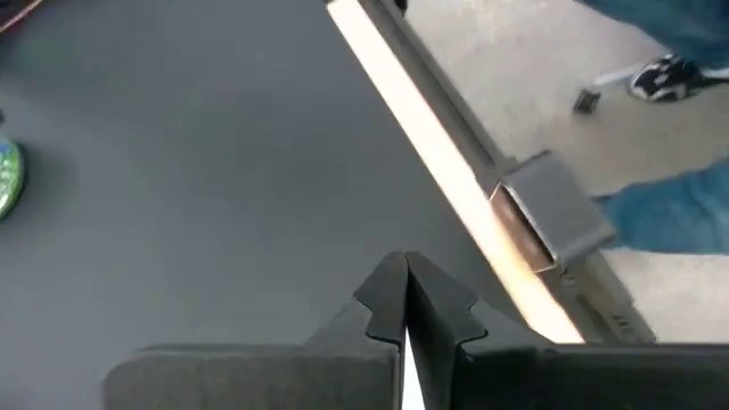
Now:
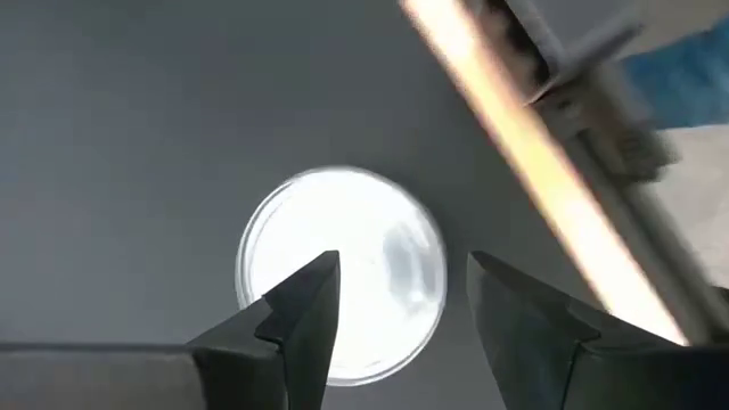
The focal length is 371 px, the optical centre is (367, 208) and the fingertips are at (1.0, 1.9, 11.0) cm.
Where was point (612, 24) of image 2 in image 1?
[592, 237]
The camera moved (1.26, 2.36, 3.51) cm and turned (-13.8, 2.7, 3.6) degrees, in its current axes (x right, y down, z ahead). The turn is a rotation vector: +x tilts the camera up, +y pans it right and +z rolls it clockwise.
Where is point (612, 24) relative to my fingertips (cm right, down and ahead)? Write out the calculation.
In image 1: (592, 237)
Lens distortion: small
With the camera's turn undone = (592, 237) rotated by (13.8, -2.7, -3.6) degrees = (570, 134)
Disparity in y = 134 − 24 = 110 px
Pixels from centre = 134 − 208 = -74 px
Depth = (focal length × move down − pixels from centre × move ahead) ÷ disparity = (371 × 2.36 − (-74) × 3.51) ÷ 110 = (875.56 − (-259.74)) ÷ 110 = 1135.3 ÷ 110 = 10.3 cm
Right of the camera = (x − centre x) × depth ÷ focal length = (612 − 367) × 10.3 ÷ 371 = 6.8 cm
Down from the camera = (y − centre y) × depth ÷ focal length = (24 − 208) × 10.3 ÷ 371 = -5.1 cm
From the fingertips = (right, down, depth) − fingertips = (6.8, -5.1, 10.3) − (1.0, 1.9, 11.0) = (5.8, -7.0, -0.7) cm
Between the fingers? no
